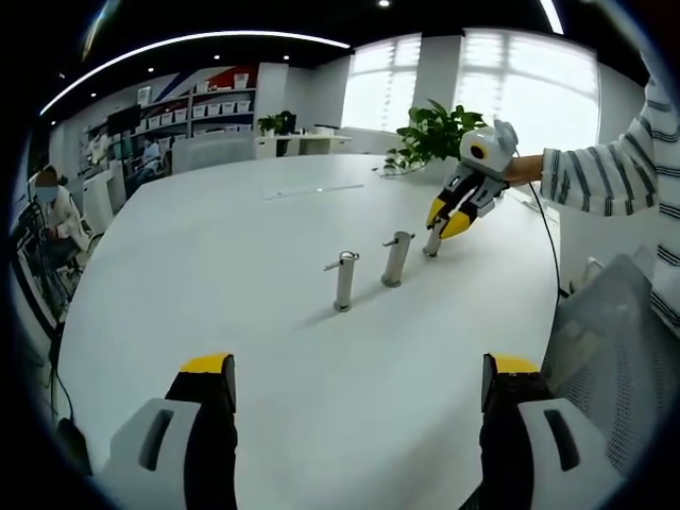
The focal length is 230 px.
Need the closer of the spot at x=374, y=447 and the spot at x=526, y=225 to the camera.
spot at x=374, y=447
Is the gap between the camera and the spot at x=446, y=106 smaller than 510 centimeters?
Yes
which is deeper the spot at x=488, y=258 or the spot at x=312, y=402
spot at x=488, y=258
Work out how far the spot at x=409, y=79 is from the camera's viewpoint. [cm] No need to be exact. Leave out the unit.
239
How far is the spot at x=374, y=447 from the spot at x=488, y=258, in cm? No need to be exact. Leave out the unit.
37
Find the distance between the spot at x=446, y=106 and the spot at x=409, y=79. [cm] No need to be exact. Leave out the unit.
85
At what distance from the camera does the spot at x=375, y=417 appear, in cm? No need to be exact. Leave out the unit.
14
